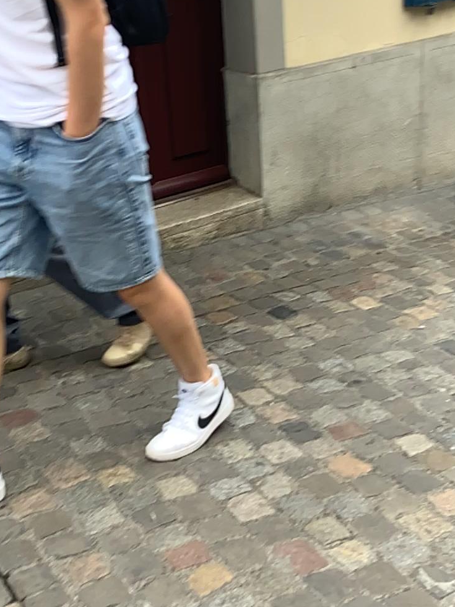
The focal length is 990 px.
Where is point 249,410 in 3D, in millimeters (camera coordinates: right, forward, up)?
(61, 2744, -294)

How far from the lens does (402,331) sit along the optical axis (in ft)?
10.5

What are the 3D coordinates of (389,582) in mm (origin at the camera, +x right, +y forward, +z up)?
(335, 2070, -578)

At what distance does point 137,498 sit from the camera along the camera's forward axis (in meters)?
2.36

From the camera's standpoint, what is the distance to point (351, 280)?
3620mm

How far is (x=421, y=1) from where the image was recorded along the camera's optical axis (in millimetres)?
4321

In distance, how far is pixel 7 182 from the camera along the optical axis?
2.06 metres

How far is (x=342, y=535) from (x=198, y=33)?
7.52ft

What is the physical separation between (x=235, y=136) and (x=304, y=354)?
4.28 feet

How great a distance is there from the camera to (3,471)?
2.48m

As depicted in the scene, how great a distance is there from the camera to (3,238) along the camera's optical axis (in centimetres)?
213

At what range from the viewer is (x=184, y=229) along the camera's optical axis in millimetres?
3940

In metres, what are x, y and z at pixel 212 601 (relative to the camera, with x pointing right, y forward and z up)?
(-0.03, 2.02, -0.60)

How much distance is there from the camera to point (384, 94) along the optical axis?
4.37 metres
